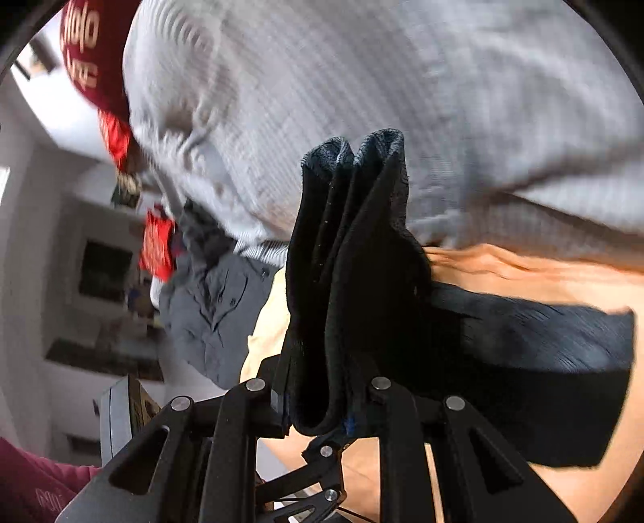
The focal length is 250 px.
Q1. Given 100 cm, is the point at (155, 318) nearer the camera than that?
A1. no

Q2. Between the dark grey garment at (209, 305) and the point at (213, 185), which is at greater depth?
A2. the dark grey garment at (209, 305)

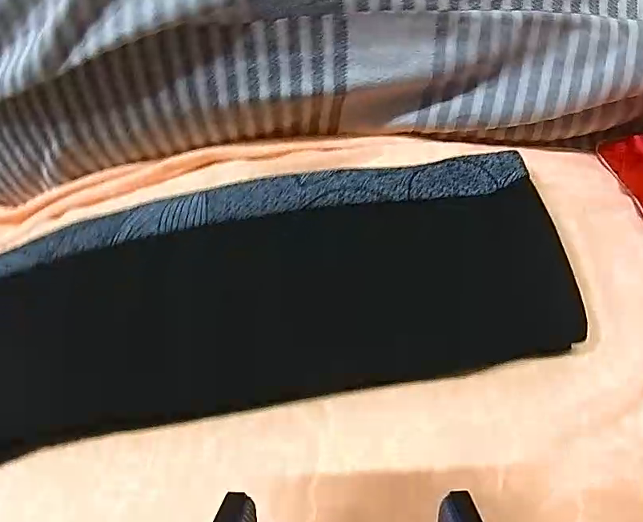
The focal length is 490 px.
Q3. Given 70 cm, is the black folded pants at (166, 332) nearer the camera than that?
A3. yes

